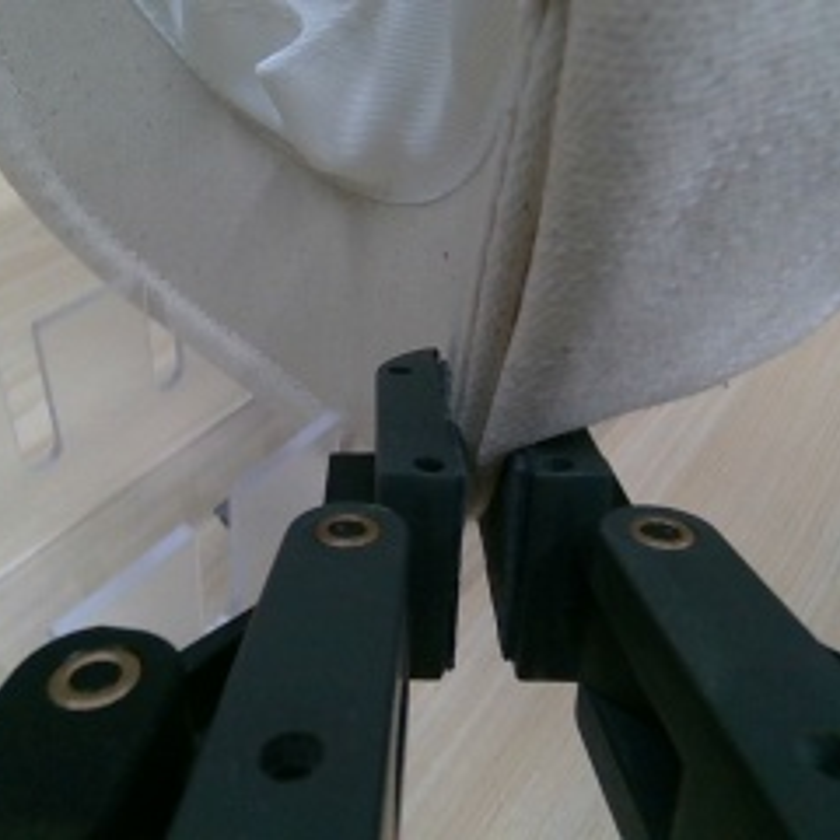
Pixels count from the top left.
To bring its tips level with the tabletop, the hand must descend 10.4 cm.
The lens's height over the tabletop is 18.7 cm.
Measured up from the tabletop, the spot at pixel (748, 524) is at 0.0 cm.
